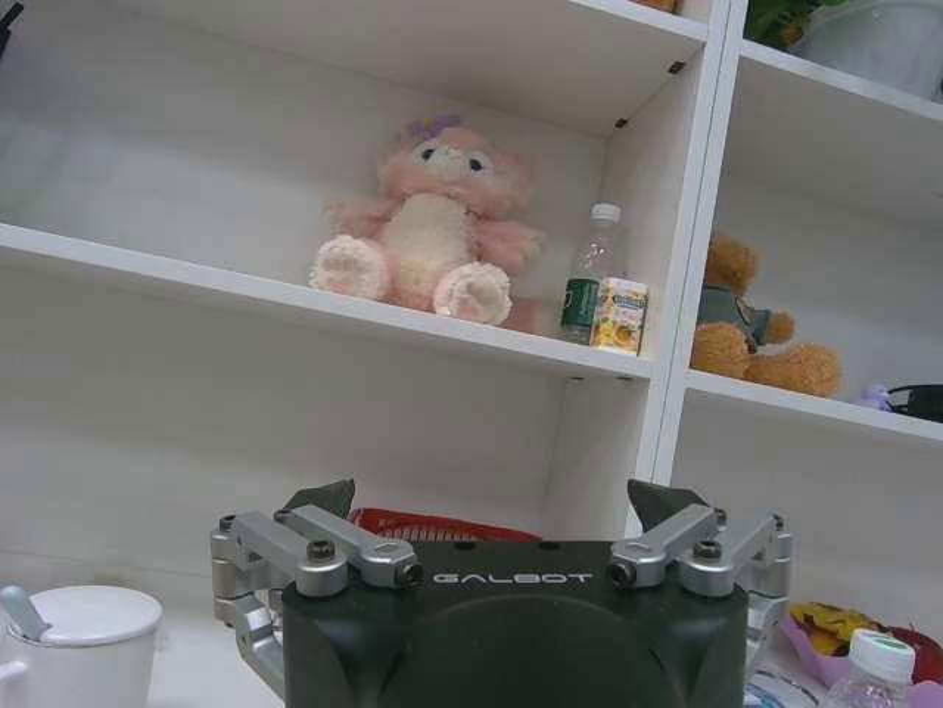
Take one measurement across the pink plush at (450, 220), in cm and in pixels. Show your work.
Actual size ~ 21.8 cm
Endpoints: (353, 200), (542, 239)
Apparent size = sqrt((542 - 353)**2 + (239 - 200)**2) = 193 px
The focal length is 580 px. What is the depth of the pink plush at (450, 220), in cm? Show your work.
Distance = focal length * actual size / apparent size = 580 * 21.8 / 193 = 65.5 cm
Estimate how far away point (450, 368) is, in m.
0.77
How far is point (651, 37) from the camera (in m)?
0.58
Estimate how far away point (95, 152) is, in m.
0.70
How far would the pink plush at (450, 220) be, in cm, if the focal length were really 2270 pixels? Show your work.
Distance = focal length * actual size / apparent size = 2270 * 21.8 / 193 = 256.4 cm
